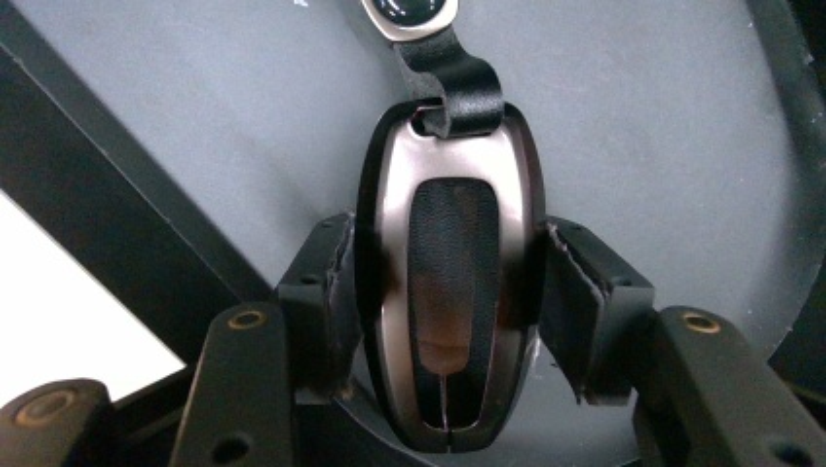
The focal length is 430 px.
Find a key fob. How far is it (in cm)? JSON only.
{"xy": [450, 191], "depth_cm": 7.6}
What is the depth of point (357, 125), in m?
0.10
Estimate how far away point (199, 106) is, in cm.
9.6
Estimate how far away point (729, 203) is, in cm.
11.5
